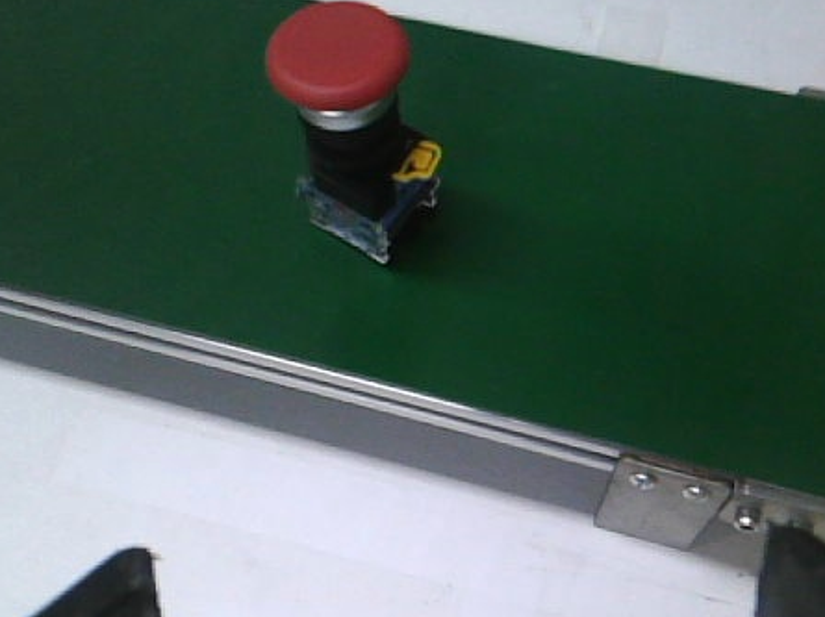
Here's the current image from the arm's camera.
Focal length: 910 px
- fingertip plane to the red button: 144 millimetres.
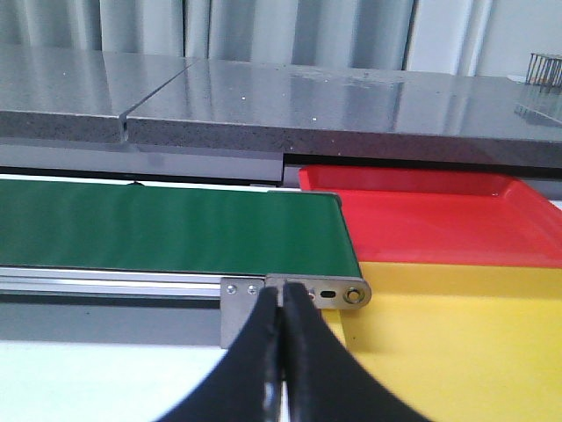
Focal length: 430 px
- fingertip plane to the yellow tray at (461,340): 205 millimetres.
